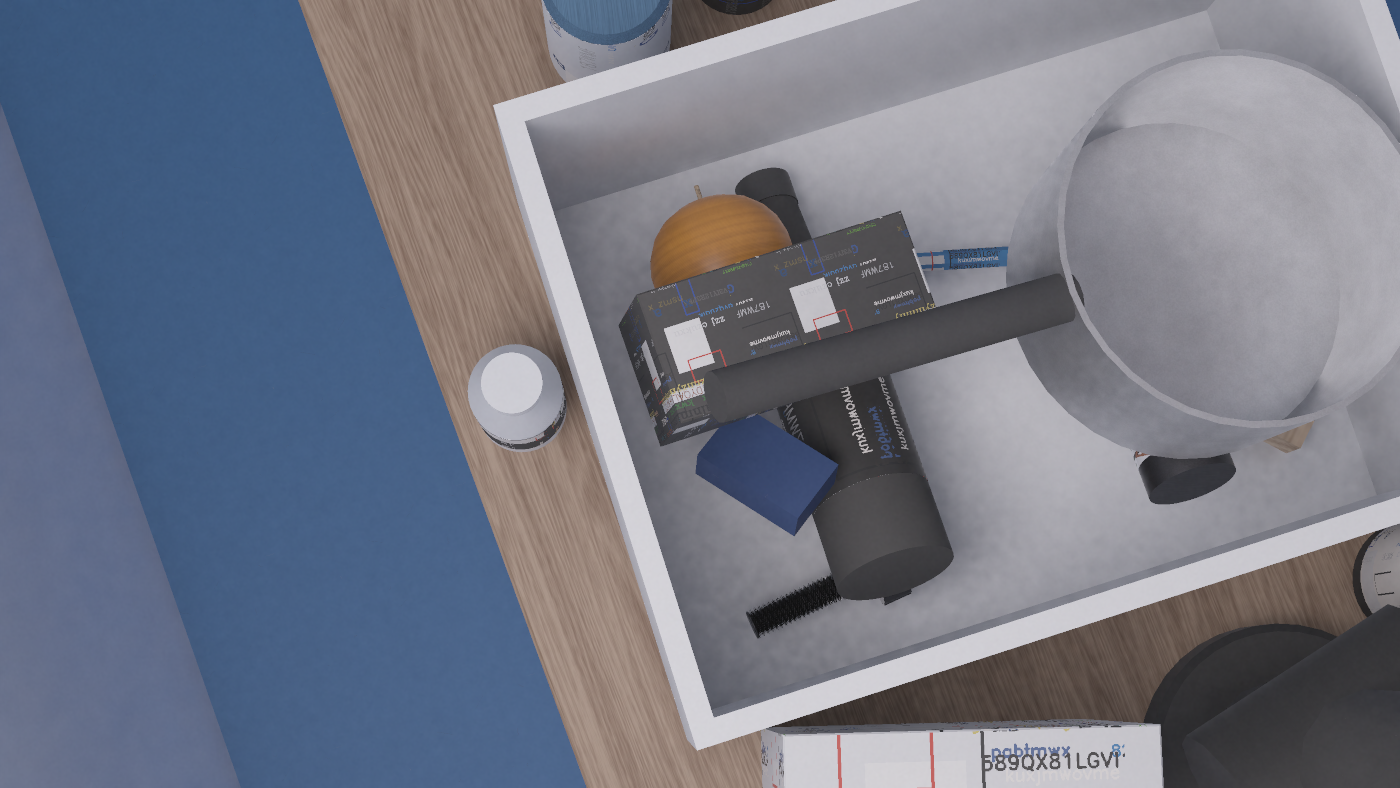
[request] Is the camera more than 30 inches away from the bottle located at column 517, row 397? (Y/N)
[reply] Y.
[request] What is the distance between the camera and the box located at column 765, row 313? A rough figure will do. Write numbers in words.
[reply] Forty-four inches.
[request] Distance of the block located at column 767, row 471 from the lens? A rough figure will do. Write numbers in words.
[reply] Forty-six inches.
[request] Find the distance between the pot located at column 1174, row 267 and the camera. A rough figure will do. Write numbers in words.
[reply] Forty-five inches.
[request] Distance of the spot at column 1006, row 344 relative to the block located at column 767, row 471? A rough figure will do. Write numbers in words.
[reply] Eight inches.
[request] How far is the box located at column 765, row 313 from the pot located at column 1174, row 267? A rough figure will do. Write numbers in words.
[reply] Eight inches.
[request] How far is the spot at column 774, row 639 from me, looking through this camera? A rough figure will do. Write numbers in words.
[reply] Fifty-one inches.
